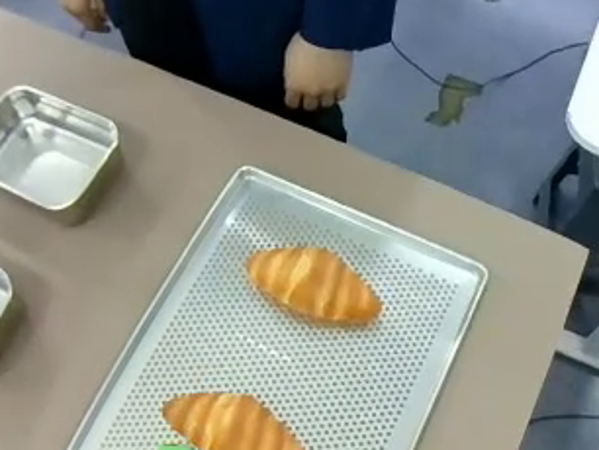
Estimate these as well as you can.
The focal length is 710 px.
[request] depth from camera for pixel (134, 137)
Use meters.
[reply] 0.855 m.
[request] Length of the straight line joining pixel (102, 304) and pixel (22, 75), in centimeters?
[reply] 36.9 cm.
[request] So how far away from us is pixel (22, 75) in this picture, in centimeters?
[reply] 91.4 cm.
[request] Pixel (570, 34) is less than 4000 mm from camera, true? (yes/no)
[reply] Yes.
